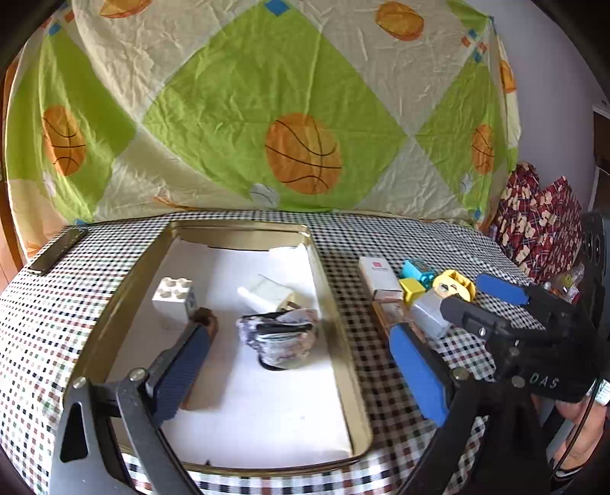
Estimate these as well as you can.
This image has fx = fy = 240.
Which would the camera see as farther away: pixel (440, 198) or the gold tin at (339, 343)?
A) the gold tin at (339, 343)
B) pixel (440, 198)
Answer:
B
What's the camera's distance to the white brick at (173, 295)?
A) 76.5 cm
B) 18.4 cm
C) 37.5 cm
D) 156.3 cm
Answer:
B
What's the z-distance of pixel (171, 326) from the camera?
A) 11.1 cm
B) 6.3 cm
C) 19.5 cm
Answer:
C
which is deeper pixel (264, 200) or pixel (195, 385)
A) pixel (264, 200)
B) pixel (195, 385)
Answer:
A
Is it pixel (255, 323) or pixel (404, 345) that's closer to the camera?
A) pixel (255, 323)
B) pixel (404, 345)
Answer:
B
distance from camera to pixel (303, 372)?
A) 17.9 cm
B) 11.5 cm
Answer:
A
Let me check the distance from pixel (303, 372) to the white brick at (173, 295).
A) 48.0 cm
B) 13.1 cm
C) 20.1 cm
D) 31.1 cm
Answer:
B
